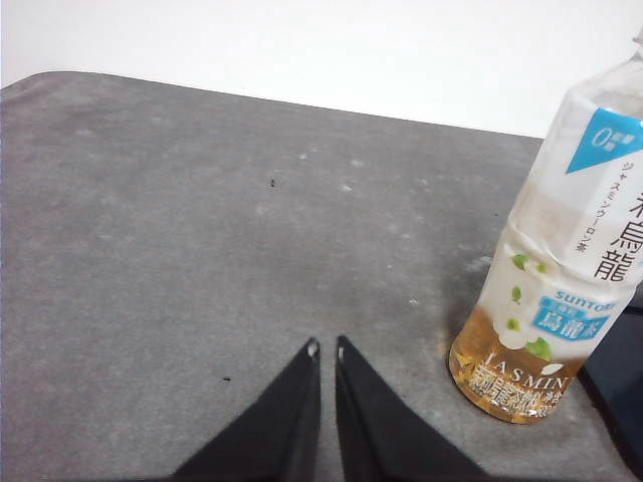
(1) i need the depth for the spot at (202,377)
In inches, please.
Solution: 10.0
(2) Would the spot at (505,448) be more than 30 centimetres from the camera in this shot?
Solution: No.
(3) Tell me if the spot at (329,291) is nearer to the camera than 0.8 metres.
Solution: Yes.
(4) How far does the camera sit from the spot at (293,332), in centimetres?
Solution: 29.3
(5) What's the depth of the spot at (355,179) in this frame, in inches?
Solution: 19.8
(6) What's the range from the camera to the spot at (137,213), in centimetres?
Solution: 38.2
